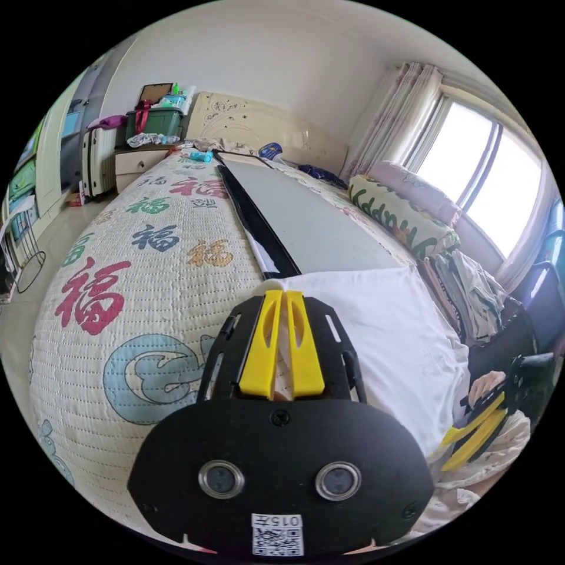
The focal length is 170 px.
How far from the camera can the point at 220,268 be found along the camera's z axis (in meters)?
0.339

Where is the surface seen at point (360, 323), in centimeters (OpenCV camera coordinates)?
(17.1, 7.9, 34.4)

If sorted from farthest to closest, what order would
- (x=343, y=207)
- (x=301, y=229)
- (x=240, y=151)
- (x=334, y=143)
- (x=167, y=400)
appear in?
1. (x=334, y=143)
2. (x=240, y=151)
3. (x=343, y=207)
4. (x=301, y=229)
5. (x=167, y=400)

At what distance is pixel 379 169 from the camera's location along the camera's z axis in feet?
5.675

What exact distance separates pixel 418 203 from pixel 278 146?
7.914ft

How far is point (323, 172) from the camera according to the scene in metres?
2.594

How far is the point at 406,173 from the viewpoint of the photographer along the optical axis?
1418 millimetres

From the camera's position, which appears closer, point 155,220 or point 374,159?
point 155,220

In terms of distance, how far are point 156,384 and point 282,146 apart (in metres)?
3.486

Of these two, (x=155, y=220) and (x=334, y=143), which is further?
(x=334, y=143)

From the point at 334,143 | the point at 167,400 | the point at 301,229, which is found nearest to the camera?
the point at 167,400

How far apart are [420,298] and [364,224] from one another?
809mm

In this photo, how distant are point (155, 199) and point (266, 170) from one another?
1295 mm

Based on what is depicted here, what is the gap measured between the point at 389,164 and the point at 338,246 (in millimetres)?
2225

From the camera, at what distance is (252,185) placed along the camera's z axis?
81.7 cm

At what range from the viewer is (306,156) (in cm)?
264.9

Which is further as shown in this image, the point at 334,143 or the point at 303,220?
the point at 334,143

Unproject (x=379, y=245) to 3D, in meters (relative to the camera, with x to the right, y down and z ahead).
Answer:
(0.571, -0.254, 0.873)

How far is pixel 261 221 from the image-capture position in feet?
1.707

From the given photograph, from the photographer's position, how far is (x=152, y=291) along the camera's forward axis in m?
0.251

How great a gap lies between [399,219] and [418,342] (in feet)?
5.243

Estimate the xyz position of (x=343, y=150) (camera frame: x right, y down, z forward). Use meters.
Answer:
(1.309, -3.036, 2.766)

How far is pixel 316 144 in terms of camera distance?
2532 millimetres
